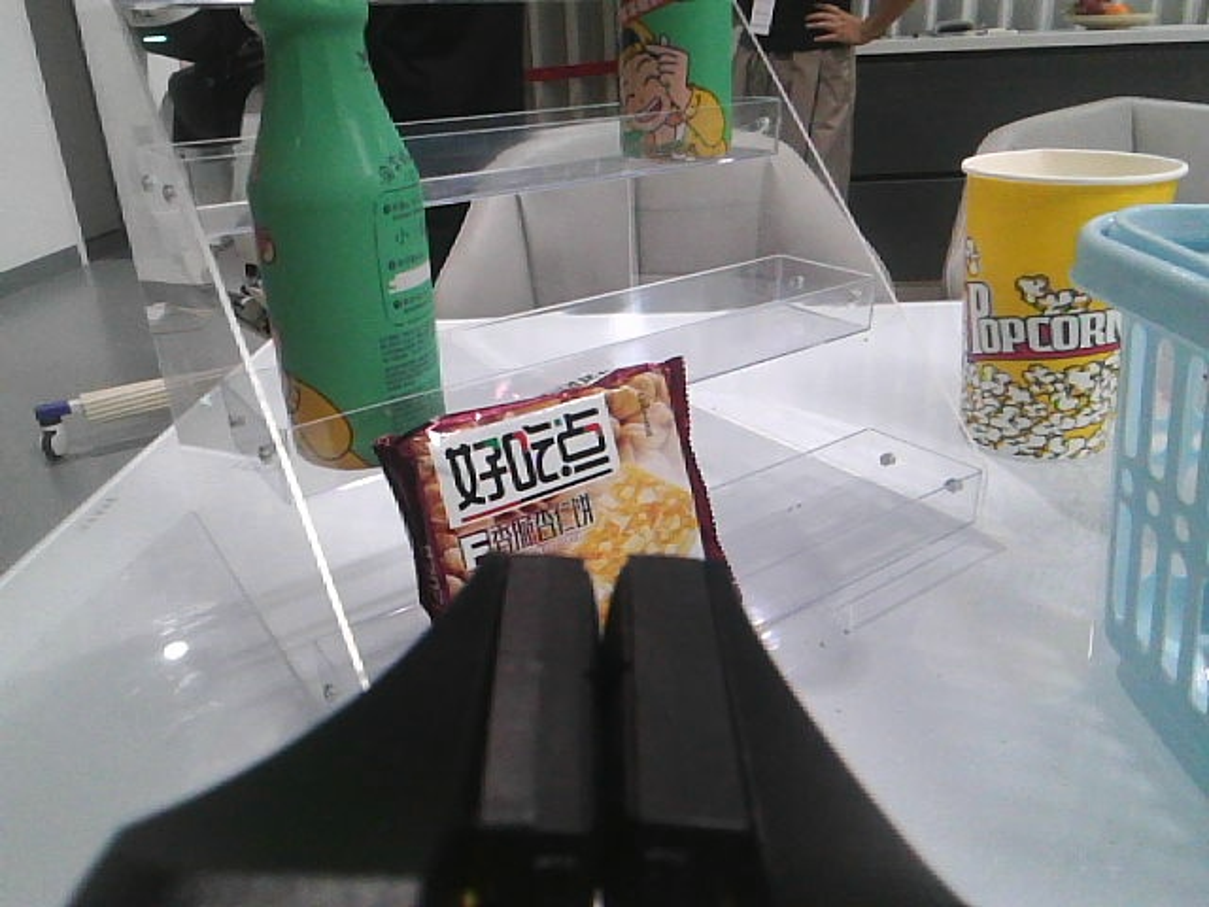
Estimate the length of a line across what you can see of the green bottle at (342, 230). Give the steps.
Physical size ≈ 6.3 cm
Edge pixels: (257, 239), (425, 223)
Size in pixels = √((425 - 257)² + (239 - 223)²) = 169 px
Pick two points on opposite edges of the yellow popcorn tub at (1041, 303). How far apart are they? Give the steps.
Physical size ≈ 19.8 cm
Edge pixels: (1050, 458), (1076, 149)
Size in pixels = √((1076 - 1050)² + (458 - 149)²) = 310 px
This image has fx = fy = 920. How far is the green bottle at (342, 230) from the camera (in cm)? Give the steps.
Distance from the camera = focal length × physical size / size in pixels = 920 × 6.3 / 169 = 34.3 cm
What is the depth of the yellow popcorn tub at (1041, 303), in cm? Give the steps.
Distance from the camera = focal length × physical size / size in pixels = 920 × 19.8 / 310 = 58.8 cm
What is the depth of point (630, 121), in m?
0.52
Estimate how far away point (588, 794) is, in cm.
7.5
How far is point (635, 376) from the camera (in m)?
0.40
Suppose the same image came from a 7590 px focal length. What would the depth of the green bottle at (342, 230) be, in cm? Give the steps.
Distance from the camera = focal length × physical size / size in pixels = 7590 × 6.3 / 169 = 282.9 cm
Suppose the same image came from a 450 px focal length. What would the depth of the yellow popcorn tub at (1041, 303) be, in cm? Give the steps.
Distance from the camera = focal length × physical size / size in pixels = 450 × 19.8 / 310 = 28.7 cm
